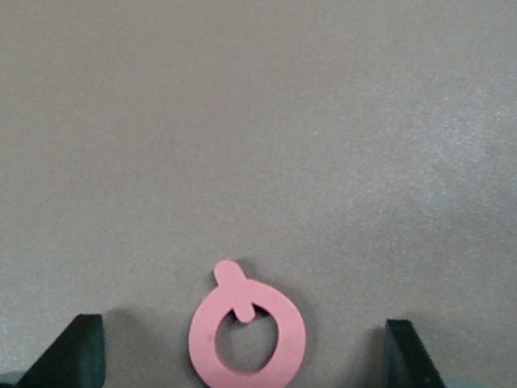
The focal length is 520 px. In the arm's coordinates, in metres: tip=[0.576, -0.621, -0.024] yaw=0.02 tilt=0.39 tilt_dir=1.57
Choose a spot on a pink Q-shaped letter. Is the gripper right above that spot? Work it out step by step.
Pink Q-shaped letter: pixel (238, 293)
Spot straight below the gripper: (244, 347)
Offset right in the picture ≈ 0.000 m
Offset up in the picture ≈ 0.016 m
Picture right, in the arm's axes = (cos(yaw), sin(yaw)) = (cos(0.02), sin(0.02)) = (1.000, 0.020)
Picture up, in the arm's axes = (-sin(yaw), cos(yaw)) = (-0.020, 1.000)
Move = offset right × picture right + offset up × picture up = 0.000 × (1.000, 0.020) + 0.016 × (-0.020, 1.000) = (0.000, 0.016) m
Goal = tip + move = (0.576, -0.621) + (0.000, 0.016) = (0.576, -0.605) m
Distance to move = √(0.000² + 0.016²) = 0.016 m
Lined up (within 0.02 m)? 0.016 < 0.02, so yes
